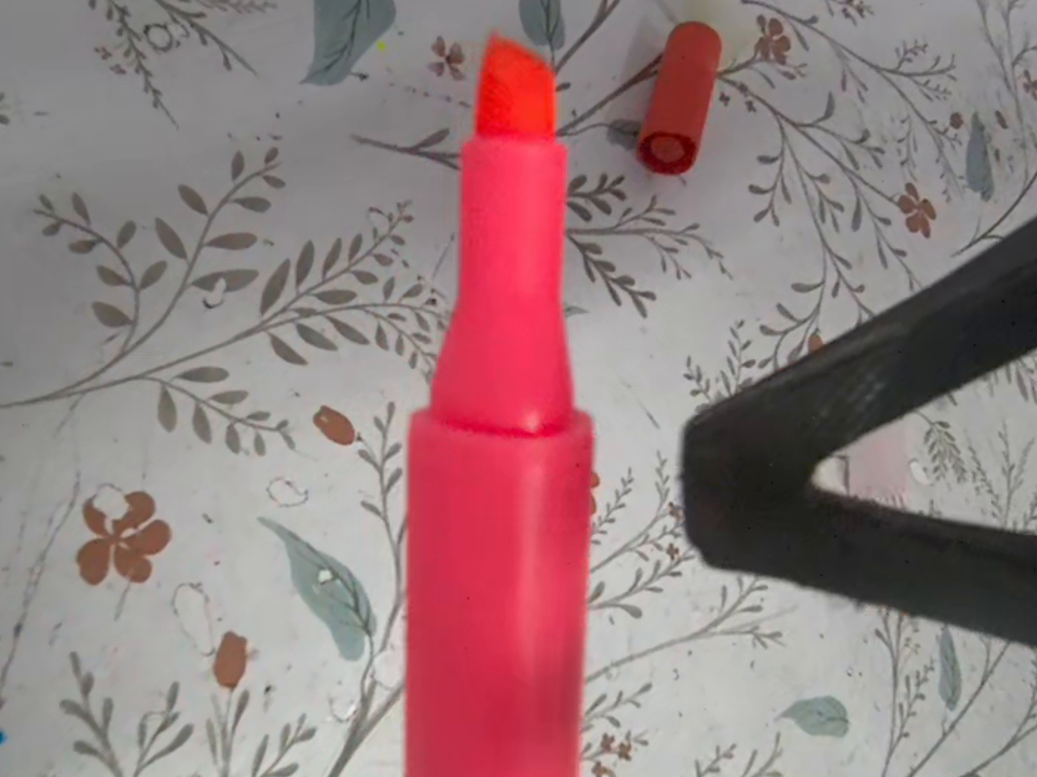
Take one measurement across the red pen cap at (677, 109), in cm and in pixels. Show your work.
Physical size ≈ 4.1 cm
Opposite edges: (661, 173), (700, 23)
Size in the image = sqrt((700 - 661)^2 + (173 - 23)^2) = 155 px
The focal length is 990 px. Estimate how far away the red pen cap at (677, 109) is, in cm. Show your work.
Depth = focal length * physical size / size in the image = 990 * 4.1 / 155 = 26.2 cm
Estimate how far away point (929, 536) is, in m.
0.120
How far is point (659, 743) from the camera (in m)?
0.239
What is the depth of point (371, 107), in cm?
22.7
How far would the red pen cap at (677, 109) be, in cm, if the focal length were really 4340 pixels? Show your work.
Depth = focal length * physical size / size in the image = 4340 * 4.1 / 155 = 114.8 cm
